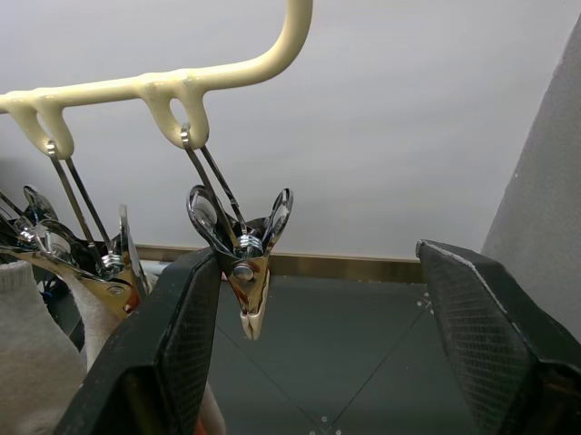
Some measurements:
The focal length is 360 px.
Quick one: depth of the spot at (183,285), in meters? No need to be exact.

0.08 meters

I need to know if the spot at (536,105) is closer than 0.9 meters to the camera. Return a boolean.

True

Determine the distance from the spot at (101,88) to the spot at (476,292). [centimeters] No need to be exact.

13 centimeters

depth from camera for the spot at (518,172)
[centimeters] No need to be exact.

77 centimeters

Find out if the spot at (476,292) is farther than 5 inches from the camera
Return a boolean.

False

